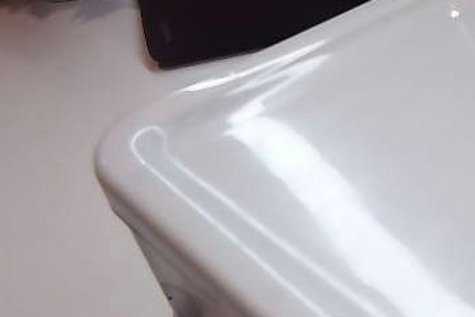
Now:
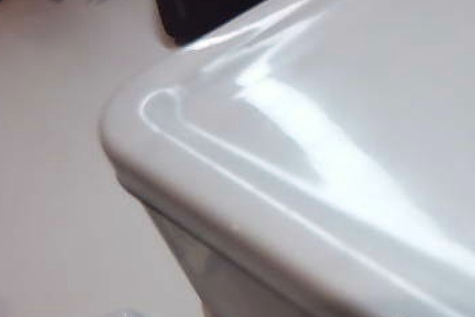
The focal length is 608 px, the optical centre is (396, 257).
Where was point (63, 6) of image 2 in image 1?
[47, 22]
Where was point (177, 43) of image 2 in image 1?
[161, 68]
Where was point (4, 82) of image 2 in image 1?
out of view
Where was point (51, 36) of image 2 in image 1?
[33, 53]
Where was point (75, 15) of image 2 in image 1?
[59, 33]
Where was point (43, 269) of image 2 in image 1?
[16, 288]
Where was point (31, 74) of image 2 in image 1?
[11, 90]
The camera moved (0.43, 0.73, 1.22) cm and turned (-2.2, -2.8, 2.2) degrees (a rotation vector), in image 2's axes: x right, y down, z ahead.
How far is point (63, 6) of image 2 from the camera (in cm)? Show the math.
Same point in image 1: (47, 22)
Lens distortion: small
Without the rotation = (47, 22) rotated by (2.2, 2.8, -2.2) degrees = (72, 14)
Shift in x = 72 - 63 = 9 px, too small to triangulate
Estimated depth: about 75.5 cm
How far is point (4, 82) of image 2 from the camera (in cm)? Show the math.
Same point in image 1: out of view, so can't triangulate
Estimated depth: about 64.1 cm
